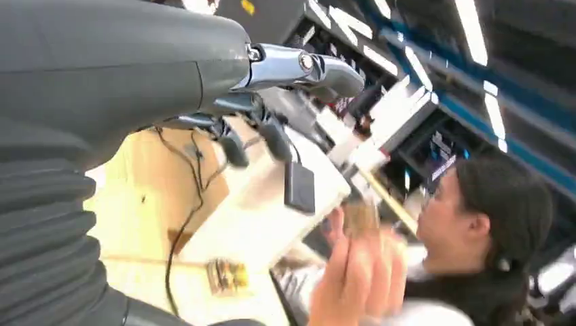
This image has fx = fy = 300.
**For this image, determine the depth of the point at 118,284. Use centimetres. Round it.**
The depth is 37 cm.

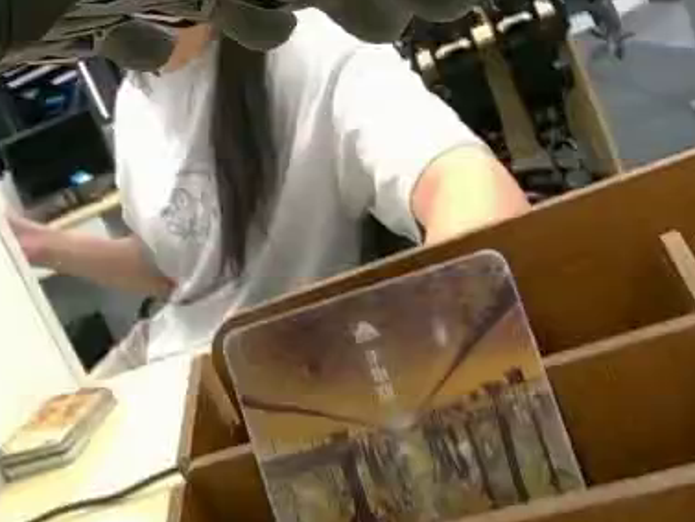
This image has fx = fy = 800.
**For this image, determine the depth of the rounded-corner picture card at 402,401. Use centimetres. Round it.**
The depth is 14 cm.

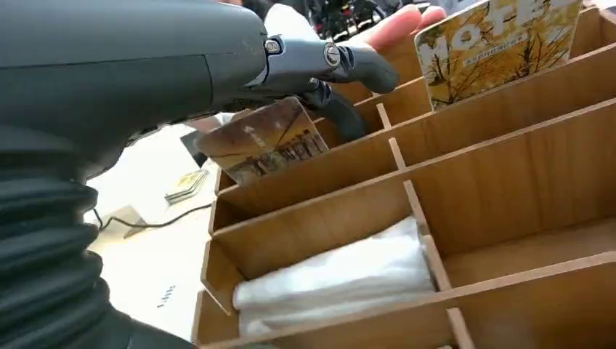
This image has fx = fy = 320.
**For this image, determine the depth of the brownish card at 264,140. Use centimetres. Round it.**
The depth is 15 cm.

